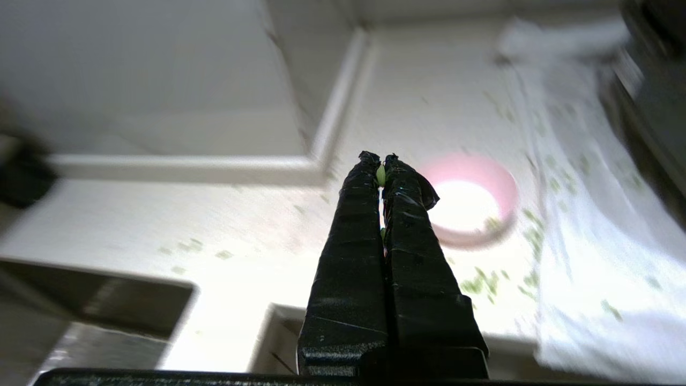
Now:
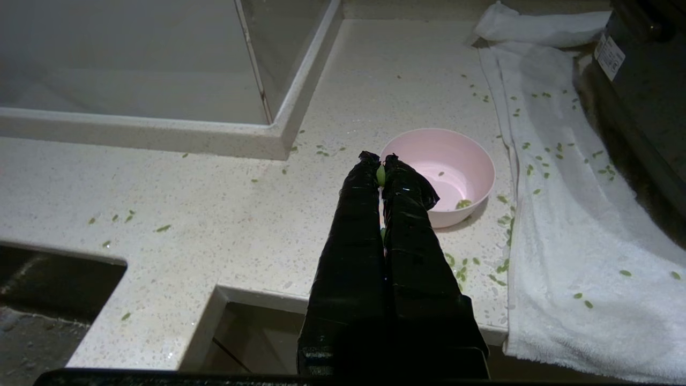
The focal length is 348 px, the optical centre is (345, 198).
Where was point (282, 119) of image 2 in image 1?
[317, 149]
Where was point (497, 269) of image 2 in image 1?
[526, 281]
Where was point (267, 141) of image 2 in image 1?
[307, 171]
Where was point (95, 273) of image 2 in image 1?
[168, 295]
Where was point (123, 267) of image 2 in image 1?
[190, 289]
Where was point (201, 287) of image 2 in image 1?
[259, 305]
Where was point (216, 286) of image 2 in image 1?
[271, 304]
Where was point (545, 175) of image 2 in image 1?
[569, 187]
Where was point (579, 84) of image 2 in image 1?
[603, 95]
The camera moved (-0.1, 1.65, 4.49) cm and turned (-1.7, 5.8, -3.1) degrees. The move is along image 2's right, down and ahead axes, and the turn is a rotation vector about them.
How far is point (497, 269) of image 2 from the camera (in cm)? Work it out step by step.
Match in image 1: (526, 281)
Lens distortion: small
Corrected for the turn = (526, 281) rotated by (1.7, -5.8, 3.1) degrees = (478, 275)
Parallax in x = 478 - 497 = -19 px
Pixels from centre = 478 - 345 = 133 px
Depth = (focal length · move right - pixels from centre · move ahead) / parallax = (348 · (-0.1) - 133 · 4.49) / (-19) = (-34.8 - 597.17) / (-19) = -631.97 / (-19) = 33.3 cm
